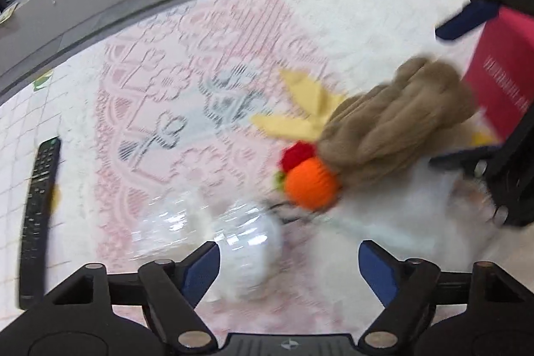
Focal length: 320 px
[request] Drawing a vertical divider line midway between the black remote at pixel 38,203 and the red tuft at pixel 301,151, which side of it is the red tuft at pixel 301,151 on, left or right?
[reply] right
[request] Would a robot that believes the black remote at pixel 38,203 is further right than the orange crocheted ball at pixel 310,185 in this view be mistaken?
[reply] yes
